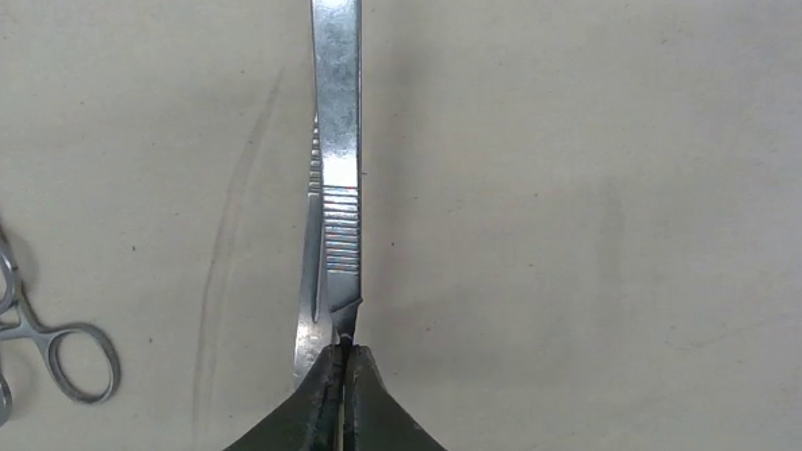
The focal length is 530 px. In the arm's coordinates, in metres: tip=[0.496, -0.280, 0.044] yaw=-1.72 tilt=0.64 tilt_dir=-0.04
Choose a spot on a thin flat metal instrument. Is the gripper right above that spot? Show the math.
Thin flat metal instrument: at (340, 141)
Spot straight below the gripper: (356, 332)
Gap right in the image ≈ 0.000 m
Gap up in the image ≈ 0.058 m
Image right, in the arm's axes = (cos(yaw), sin(yaw)) = (cos(-1.72), sin(-1.72)) = (-0.149, -0.989)
Image up, in the arm's axes = (-sin(yaw), cos(yaw)) = (0.989, -0.149)
Move = gap right × image right + gap up × image up = 0.000 × (-0.149, -0.989) + 0.058 × (0.989, -0.149) = (0.057, -0.009) m
Target = tip + move = (0.496, -0.280) + (0.057, -0.009) = (0.553, -0.289) m
Length of the move = √(0.057² + (-0.009)²) = 0.058 m
Lined up (within 0.02 m)? 0.058 ≥ 0.02, so no
